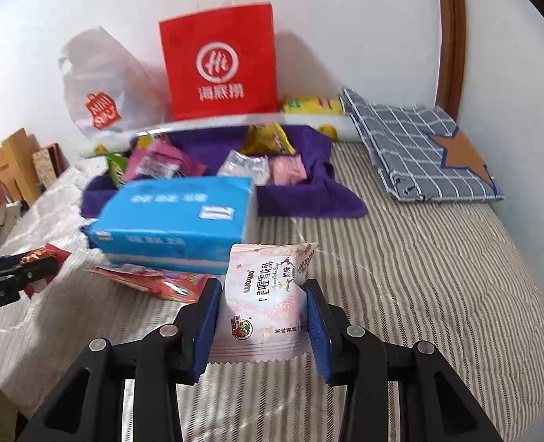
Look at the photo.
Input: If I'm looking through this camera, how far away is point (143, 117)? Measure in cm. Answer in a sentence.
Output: Along the camera's viewing axis, point (143, 117) is 44.1 centimetres out.
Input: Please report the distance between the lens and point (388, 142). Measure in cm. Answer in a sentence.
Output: Along the camera's viewing axis, point (388, 142) is 32.5 centimetres out.
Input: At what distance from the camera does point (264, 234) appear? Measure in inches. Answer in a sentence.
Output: From the viewpoint of this photo, point (264, 234) is 10.0 inches away.
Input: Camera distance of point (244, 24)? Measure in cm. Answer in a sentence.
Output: Looking through the camera, point (244, 24) is about 32.8 centimetres away.
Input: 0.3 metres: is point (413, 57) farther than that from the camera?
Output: yes
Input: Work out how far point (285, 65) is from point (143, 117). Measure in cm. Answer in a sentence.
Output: The estimated distance from point (143, 117) to point (285, 65) is 35.1 centimetres.
